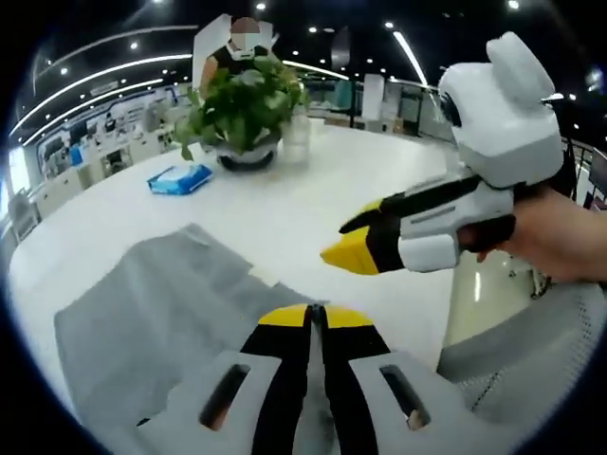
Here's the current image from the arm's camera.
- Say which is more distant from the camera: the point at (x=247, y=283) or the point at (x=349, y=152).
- the point at (x=349, y=152)
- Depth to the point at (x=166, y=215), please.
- 0.329 meters
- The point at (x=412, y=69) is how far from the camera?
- 4.178 meters
